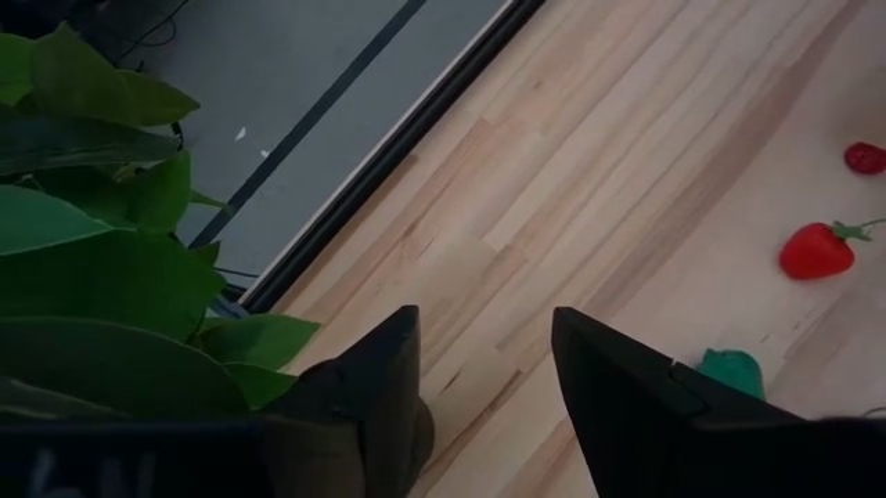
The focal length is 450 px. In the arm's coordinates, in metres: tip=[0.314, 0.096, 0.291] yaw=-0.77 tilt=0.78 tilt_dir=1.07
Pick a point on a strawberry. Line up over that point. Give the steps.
Strawberry: pixel (817, 256)
Where the gripper would land: (550, 406)
Gap right in the image ≈ 0.206 m
Gap up in the image ≈ 0.098 m
Image right, in the arm's axes = (cos(yaw), sin(yaw)) = (cos(-0.77), sin(-0.77)) = (0.718, -0.696)
Image up, in the arm's axes = (-sin(yaw), cos(yaw)) = (0.696, 0.718)
Move = gap right · image right + gap up · image up = 0.206 · (0.718, -0.696) + 0.098 · (0.696, 0.718) = (0.216, -0.073) m
Goal = tip + move = (0.314, 0.096) + (0.216, -0.073) = (0.530, 0.023) m
Length of the move = √(0.216² + (-0.073)²) = 0.228 m
Lined up before the move (within 0.02 m)? 0.228 ≥ 0.02, so no
